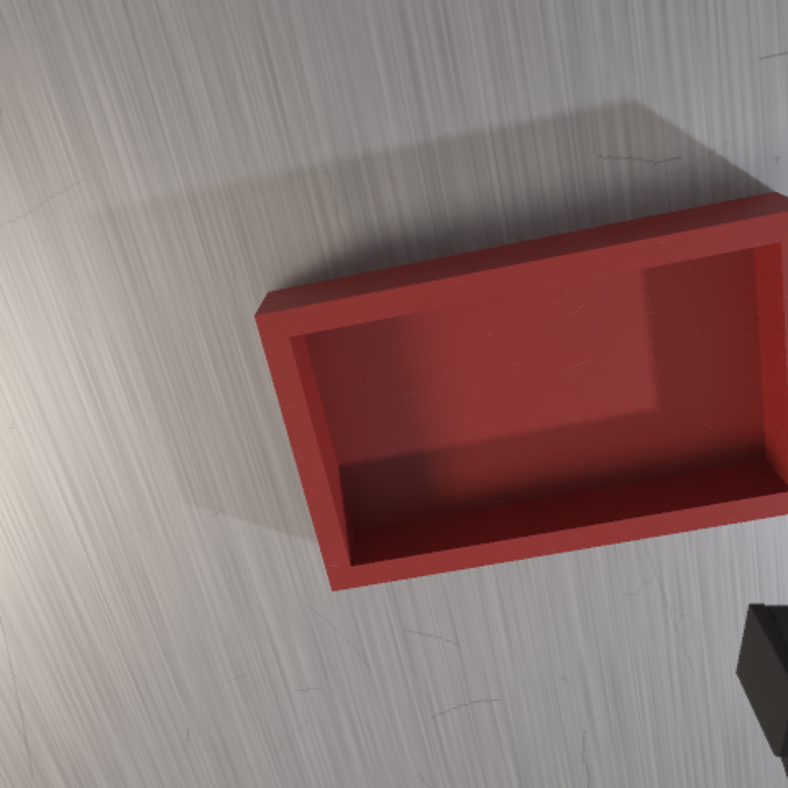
I need the distance from the fingertips to point (391, 593). Report lengths in centimetres. Leave out the unit.
17.3
Forward distance along the gripper's pointing direction, fingertips to point (345, 207)? Report lengths in centimetres. Leave out the unit.
14.4
In the end effector's frame, what displacement reaches point (220, 153)? Report lengths in centimetres. Leave out the unit. Use signs: + is right and down and forward.
[-4.6, -4.4, 14.4]
Operator question: how far should I jog the arm left/right and up/down to center on point (345, 207)? Report lengths in centimetres. Leave out the unit. Use signs: + is right and down.
[-1.3, -2.9]
Operator question: is the tray located at (554, 391) on the right of the gripper? (Y/N)
Y
